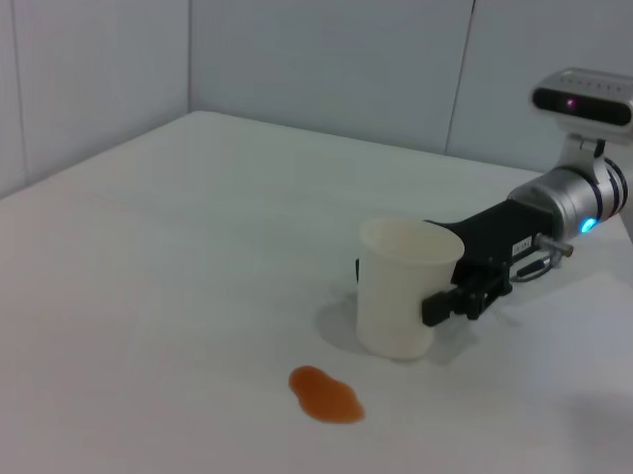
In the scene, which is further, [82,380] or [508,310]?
[508,310]

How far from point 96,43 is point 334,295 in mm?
390

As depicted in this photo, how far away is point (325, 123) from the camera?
0.921 metres

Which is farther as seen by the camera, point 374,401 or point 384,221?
point 384,221

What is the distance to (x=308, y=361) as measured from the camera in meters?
0.431

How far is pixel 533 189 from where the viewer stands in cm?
50.3

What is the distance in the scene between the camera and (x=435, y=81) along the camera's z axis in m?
0.865

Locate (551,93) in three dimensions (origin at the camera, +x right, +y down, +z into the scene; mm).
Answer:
(169, -104, 471)

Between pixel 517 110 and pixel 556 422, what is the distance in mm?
543

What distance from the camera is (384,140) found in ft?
2.998

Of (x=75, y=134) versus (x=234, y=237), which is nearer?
(x=234, y=237)

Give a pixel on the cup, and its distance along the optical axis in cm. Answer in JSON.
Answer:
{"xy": [402, 291], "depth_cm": 43.3}

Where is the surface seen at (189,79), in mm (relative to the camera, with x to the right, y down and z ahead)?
(-182, -226, 932)

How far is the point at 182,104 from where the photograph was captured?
924 millimetres

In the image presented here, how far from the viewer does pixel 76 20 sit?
2.117 feet

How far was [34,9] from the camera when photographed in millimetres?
583

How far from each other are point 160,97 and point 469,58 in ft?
1.326

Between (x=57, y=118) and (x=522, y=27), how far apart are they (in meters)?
0.558
